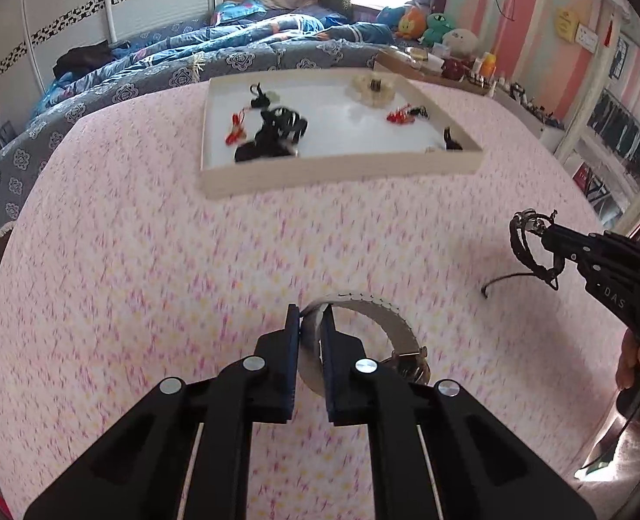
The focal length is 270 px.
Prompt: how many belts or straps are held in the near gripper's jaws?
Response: just one

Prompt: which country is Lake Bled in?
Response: Lake Bled is in Slovenia.

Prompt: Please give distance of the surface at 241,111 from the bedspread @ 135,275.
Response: ~25.6cm

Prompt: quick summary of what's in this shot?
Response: A black gripper holds a light-colored strap with a buckle over a pink patterned surface, with a shallow tray of small items behind it, another gripper at the right and a bed in the background.

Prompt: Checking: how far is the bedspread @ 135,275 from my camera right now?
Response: ~18.2cm

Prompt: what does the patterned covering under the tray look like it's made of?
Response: fabric, probably cotton

